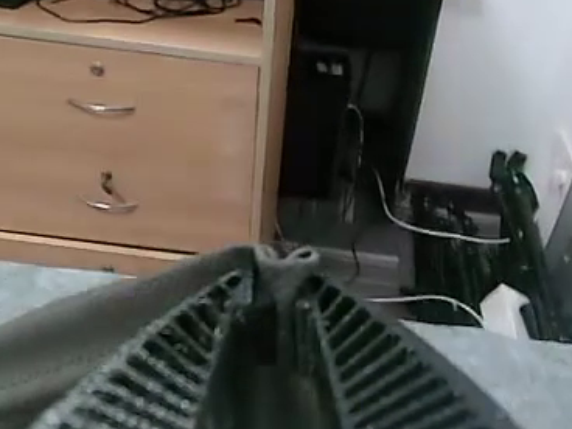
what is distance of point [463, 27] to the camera 1.31 m
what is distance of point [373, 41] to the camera 1.32 m
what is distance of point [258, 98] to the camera 1.08 m
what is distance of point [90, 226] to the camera 1.28 m
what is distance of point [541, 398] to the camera 0.37 m
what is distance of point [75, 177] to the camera 1.23 m
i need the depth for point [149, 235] 1.27 m
